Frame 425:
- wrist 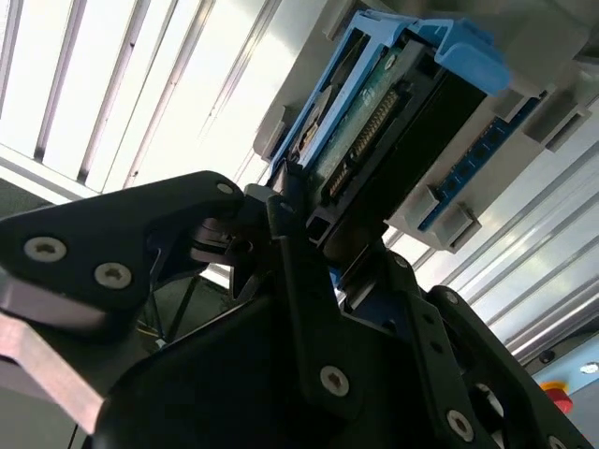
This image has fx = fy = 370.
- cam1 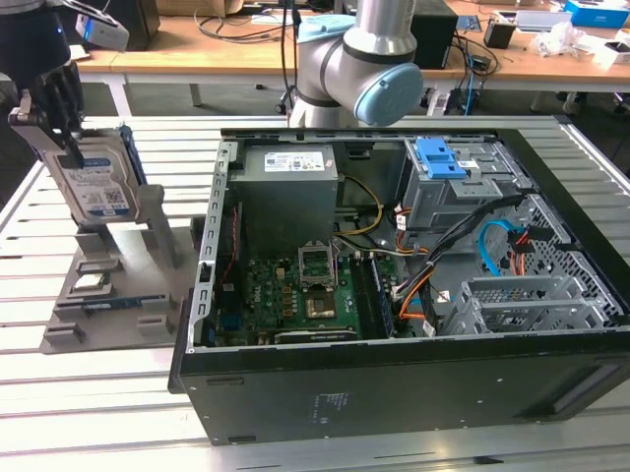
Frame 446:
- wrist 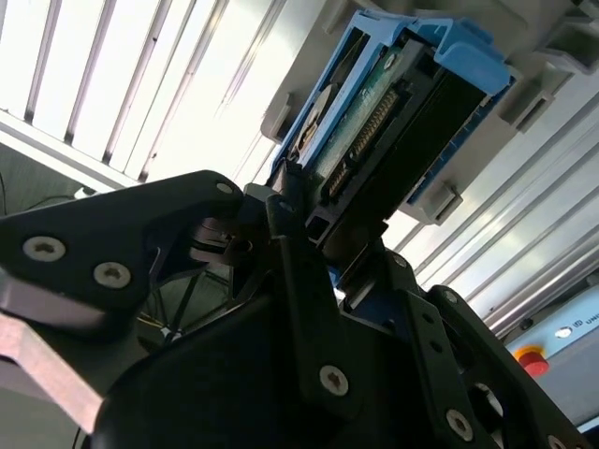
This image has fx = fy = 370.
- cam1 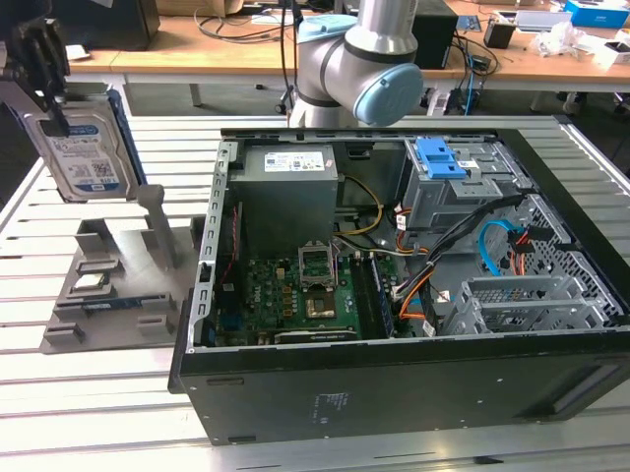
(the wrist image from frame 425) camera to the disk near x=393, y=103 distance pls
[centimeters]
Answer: The disk near x=393, y=103 is at a depth of 10.8cm.
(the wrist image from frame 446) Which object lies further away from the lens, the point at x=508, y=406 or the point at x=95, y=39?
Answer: Comparing how far the point at x=508, y=406 and the point at x=95, y=39 are from the camera, the farther is the point at x=95, y=39.
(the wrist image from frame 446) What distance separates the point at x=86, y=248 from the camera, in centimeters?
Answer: As far as I can tell, the point at x=86, y=248 is 7.0cm from the camera.
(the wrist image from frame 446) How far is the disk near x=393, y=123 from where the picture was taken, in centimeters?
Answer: The camera sees the disk near x=393, y=123 at a depth of 11.1cm.
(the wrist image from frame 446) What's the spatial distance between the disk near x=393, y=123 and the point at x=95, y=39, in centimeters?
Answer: The real-world distance between the disk near x=393, y=123 and the point at x=95, y=39 is approximately 32.5cm.
